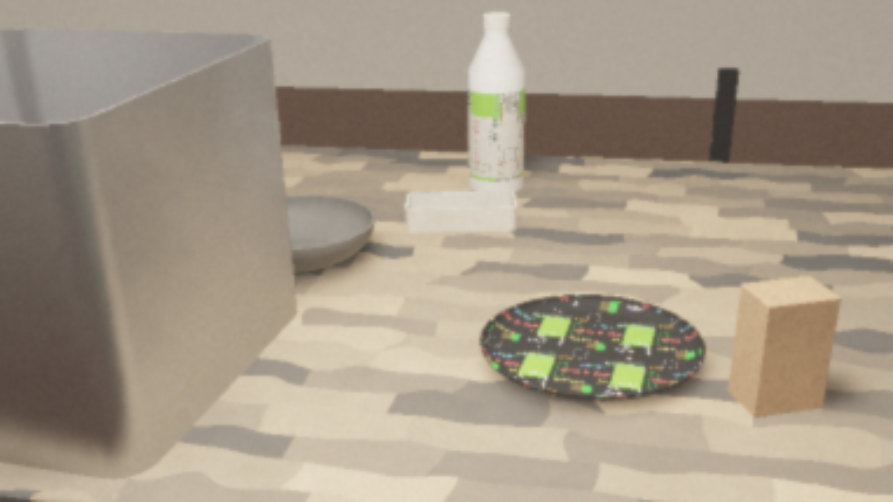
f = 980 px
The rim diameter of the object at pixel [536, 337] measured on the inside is 17 centimeters.
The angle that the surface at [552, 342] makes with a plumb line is 90 degrees.
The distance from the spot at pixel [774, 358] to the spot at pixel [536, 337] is 20 centimeters.
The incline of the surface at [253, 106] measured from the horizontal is 90 degrees.
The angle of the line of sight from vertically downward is 68 degrees.
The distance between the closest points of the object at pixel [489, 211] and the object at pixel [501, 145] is 6 centimeters.
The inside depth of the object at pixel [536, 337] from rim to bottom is 1 centimeter.
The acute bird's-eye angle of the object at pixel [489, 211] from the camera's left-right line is 0 degrees.
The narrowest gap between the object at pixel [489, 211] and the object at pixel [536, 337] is 20 centimeters.
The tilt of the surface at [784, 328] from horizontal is 90 degrees.
